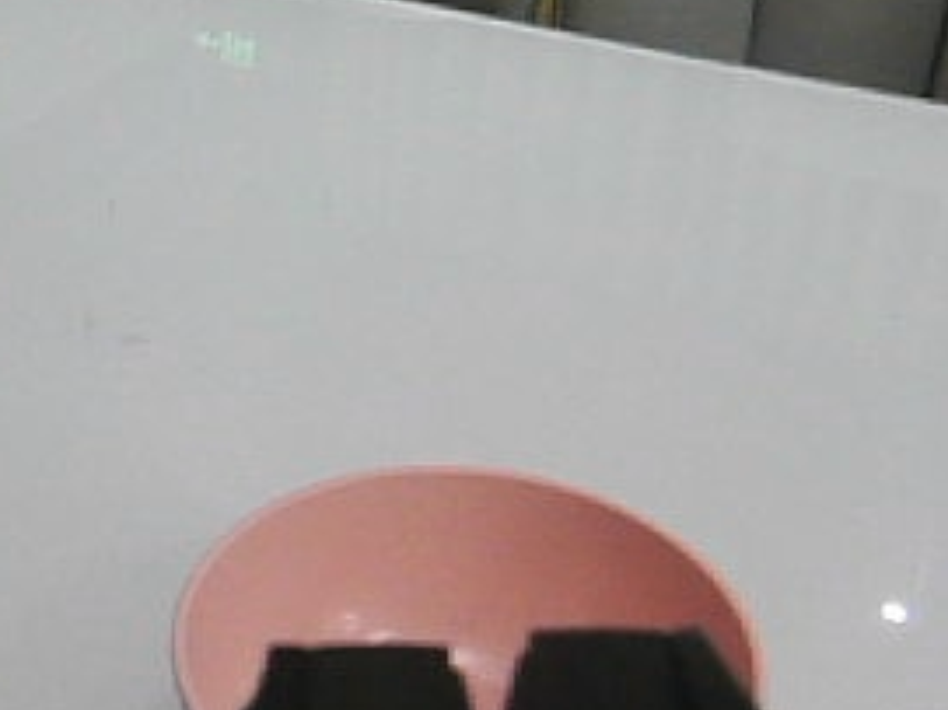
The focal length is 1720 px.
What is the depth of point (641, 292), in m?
0.672
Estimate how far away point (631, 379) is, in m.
0.613
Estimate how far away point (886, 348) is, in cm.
64.8
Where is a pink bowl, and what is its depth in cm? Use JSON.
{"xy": [463, 557], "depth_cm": 43.7}
